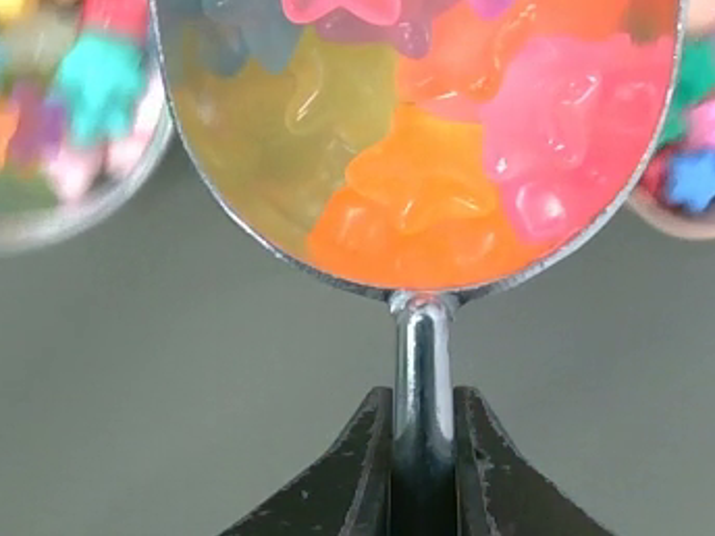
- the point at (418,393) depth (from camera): 11.0 centimeters
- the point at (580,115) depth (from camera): 10.2 centimeters
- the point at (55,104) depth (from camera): 23.4 centimeters
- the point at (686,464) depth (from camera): 35.1 centimeters
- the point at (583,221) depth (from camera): 10.7 centimeters
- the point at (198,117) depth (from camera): 10.6 centimeters
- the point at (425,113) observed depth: 10.4 centimeters
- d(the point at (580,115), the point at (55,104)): 17.3 centimeters
